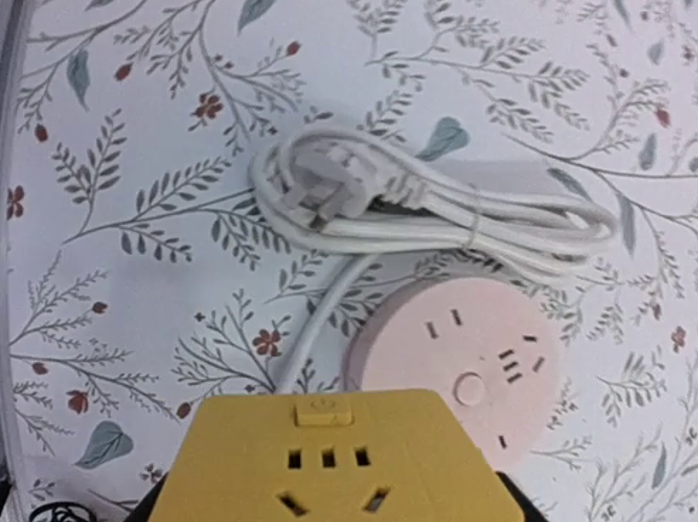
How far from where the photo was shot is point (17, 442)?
191mm

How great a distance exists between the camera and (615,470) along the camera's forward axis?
0.26 metres

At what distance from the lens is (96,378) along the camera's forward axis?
20.0 cm

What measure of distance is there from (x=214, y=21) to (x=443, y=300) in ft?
0.57

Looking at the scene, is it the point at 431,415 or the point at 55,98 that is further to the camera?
the point at 55,98

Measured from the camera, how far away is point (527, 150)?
24.7 centimetres

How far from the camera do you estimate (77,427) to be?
197 mm

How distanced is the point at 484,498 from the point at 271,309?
0.520 feet

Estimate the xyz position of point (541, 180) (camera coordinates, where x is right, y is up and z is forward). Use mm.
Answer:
(106, 44, 248)

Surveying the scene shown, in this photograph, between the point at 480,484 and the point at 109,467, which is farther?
the point at 109,467

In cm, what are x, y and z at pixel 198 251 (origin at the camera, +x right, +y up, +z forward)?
(-6.8, 0.4, 21.1)

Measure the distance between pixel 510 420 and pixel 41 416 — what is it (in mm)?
224

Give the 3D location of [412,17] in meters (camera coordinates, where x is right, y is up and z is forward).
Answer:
(0.035, 0.130, 0.235)

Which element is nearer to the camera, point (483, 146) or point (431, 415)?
point (431, 415)

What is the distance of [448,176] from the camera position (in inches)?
9.30

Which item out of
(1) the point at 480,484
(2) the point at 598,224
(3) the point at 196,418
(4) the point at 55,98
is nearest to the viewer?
(1) the point at 480,484

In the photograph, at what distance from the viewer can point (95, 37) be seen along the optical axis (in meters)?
0.20

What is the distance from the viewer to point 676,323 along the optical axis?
269mm

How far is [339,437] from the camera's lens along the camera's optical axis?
0.09 meters

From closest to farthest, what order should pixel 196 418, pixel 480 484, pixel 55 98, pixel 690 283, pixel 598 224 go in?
pixel 480 484, pixel 196 418, pixel 55 98, pixel 598 224, pixel 690 283

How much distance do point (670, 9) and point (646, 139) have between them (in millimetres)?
128

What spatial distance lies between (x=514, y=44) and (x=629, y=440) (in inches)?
10.00

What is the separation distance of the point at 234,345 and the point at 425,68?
0.551 feet
